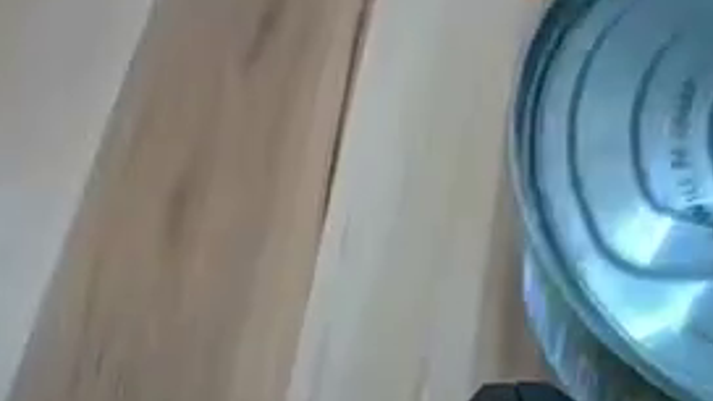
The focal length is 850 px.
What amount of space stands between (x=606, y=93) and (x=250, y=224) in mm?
63

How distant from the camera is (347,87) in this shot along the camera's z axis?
15.5cm

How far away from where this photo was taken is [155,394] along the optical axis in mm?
130

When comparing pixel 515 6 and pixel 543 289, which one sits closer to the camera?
pixel 543 289

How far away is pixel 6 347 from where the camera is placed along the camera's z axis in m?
0.139

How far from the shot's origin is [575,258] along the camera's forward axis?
0.325 ft

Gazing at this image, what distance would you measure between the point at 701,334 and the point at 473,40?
0.255ft

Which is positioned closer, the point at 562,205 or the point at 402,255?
the point at 562,205

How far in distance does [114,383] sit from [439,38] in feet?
0.268

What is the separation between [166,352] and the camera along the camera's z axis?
0.439 feet

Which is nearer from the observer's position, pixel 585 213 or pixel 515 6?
pixel 585 213

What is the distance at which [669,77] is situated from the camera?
0.364 ft

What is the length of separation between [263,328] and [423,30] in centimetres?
6.3

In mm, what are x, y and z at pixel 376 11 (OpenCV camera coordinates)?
(4, -35, 163)

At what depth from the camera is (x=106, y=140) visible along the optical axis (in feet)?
0.518

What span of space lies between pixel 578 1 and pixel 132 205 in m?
0.081

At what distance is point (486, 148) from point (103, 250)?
6.6 centimetres

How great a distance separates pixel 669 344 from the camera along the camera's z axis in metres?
0.094

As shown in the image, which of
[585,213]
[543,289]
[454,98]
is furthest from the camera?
[454,98]

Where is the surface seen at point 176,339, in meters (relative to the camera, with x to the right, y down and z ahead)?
(-0.028, 0.022, 0.135)

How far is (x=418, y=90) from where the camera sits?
0.152m

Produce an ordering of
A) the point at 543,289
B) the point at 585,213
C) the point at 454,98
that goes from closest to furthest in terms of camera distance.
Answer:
the point at 585,213, the point at 543,289, the point at 454,98

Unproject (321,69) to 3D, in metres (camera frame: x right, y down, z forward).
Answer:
(-0.006, -0.023, 0.158)
